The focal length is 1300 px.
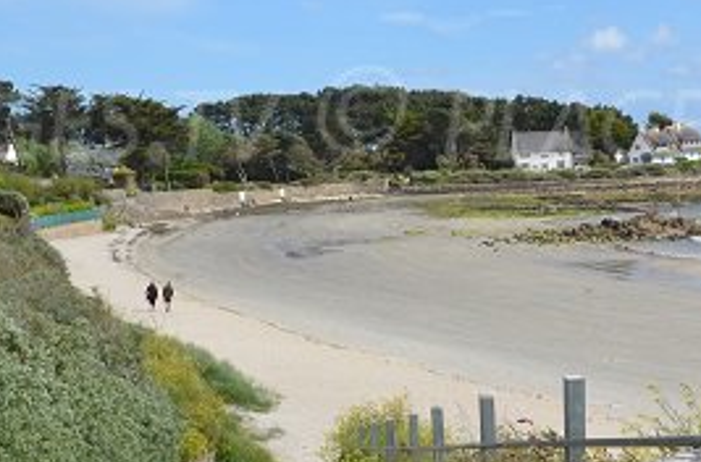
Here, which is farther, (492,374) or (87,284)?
(87,284)

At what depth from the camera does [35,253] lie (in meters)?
15.7

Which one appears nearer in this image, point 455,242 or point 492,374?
point 492,374

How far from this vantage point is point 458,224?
79.2 meters

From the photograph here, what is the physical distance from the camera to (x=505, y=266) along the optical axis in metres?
52.5

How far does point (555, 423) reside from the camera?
20.3 metres

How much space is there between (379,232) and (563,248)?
17.2m

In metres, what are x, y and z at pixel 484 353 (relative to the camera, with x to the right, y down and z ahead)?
(3.27, 2.97, 31.56)

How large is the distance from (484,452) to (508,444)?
0.25 m

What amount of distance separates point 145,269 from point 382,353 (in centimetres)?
2549

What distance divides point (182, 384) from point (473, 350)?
47.3ft

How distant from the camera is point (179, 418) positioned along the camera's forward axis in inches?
630

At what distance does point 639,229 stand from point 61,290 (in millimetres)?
54132

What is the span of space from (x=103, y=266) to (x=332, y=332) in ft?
65.0

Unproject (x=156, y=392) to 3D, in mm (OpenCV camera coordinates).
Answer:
(-2135, 1779, 14617)

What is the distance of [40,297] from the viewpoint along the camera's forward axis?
40.7ft

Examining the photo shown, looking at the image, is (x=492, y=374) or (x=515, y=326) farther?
(x=515, y=326)

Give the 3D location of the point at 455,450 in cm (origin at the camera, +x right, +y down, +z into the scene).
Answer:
(86, 177, 1055)

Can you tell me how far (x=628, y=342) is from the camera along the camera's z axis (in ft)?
103

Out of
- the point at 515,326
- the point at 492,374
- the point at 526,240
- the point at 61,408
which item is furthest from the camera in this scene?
the point at 526,240

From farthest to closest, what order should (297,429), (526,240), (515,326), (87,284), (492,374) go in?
(526,240)
(87,284)
(515,326)
(492,374)
(297,429)

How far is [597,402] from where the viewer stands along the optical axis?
23.2m

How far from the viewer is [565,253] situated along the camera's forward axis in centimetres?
5719
